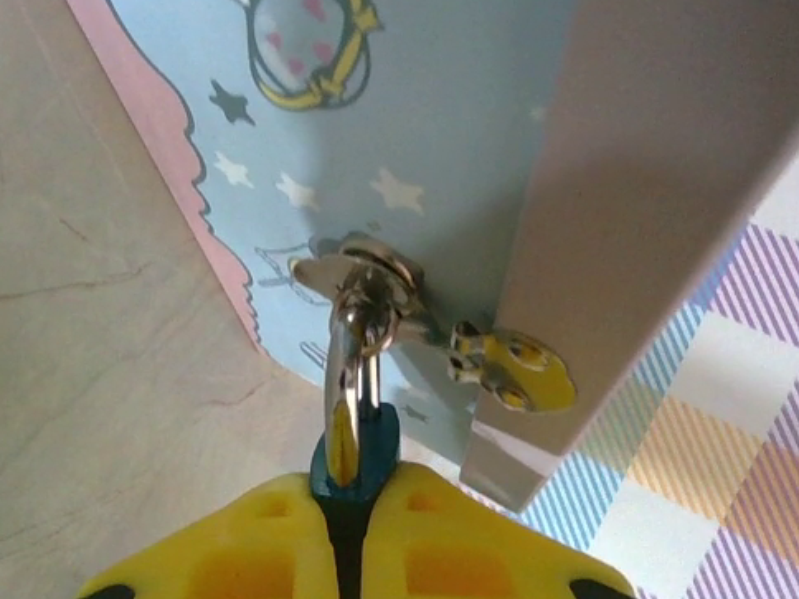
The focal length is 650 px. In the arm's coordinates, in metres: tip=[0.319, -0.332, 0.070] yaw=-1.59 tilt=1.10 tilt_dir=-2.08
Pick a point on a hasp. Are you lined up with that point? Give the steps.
Hasp: at (359, 271)
Where the gripper would land, going straight down: (89, 361)
Offset right in the picture ~ 0.016 m
Offset up in the picture ~ 0.031 m
Picture right, in the arm's axes = (cos(yaw), sin(yaw)) = (cos(-1.59), sin(-1.59)) = (-0.019, -1.000)
Picture up, in the arm's axes = (-sin(yaw), cos(yaw)) = (1.000, -0.019)
Move = offset right * picture right + offset up * picture up = 0.016 * (-0.019, -1.000) + 0.031 * (1.000, -0.019) = (0.031, -0.017) m
Goal = tip + move = (0.319, -0.332) + (0.031, -0.017) = (0.350, -0.349) m
Distance to move = sqrt(0.031**2 + (-0.017)**2) = 0.035 m
Lined up (within 0.02 m)? 0.035 >= 0.02, so no
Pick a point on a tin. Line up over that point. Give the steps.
Tin: at (466, 65)
Where the gripper would land, going straight down: (89, 361)
Offset right in the picture ~ 0.013 m
Offset up in the picture ~ 0.066 m
Picture right, in the arm's axes = (cos(yaw), sin(yaw)) = (cos(-1.59), sin(-1.59)) = (-0.019, -1.000)
Picture up, in the arm's axes = (-sin(yaw), cos(yaw)) = (1.000, -0.019)
Move = offset right * picture right + offset up * picture up = 0.013 * (-0.019, -1.000) + 0.066 * (1.000, -0.019) = (0.066, -0.014) m
Goal = tip + move = (0.319, -0.332) + (0.066, -0.014) = (0.385, -0.346) m
Distance to move = sqrt(0.066**2 + (-0.014)**2) = 0.067 m
Lined up before moving (within 0.02 m)? 0.067 >= 0.02, so no
